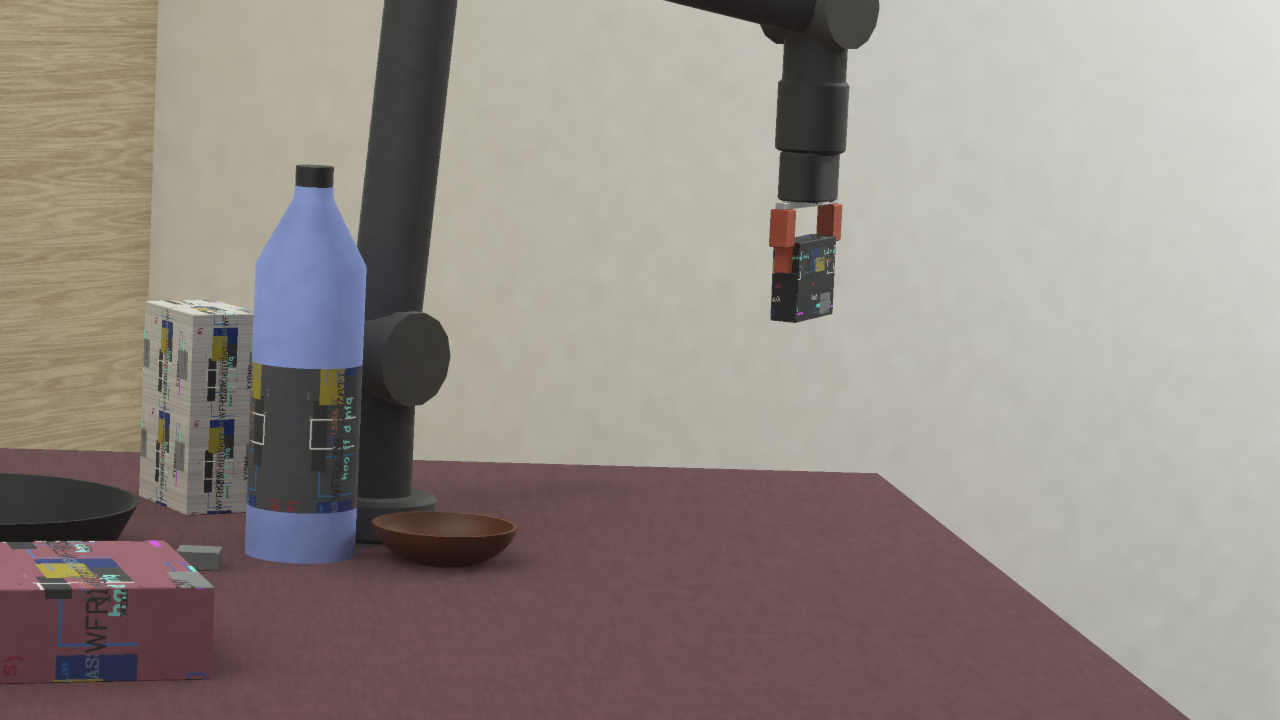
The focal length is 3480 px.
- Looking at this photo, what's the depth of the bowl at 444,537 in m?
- ~2.72 m
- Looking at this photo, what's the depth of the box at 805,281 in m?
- ~3.23 m
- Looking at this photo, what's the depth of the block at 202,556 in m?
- ~2.69 m
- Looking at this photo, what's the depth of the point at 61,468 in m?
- ~3.14 m
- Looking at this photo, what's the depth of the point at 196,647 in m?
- ~2.31 m
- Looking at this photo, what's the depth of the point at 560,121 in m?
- ~5.71 m
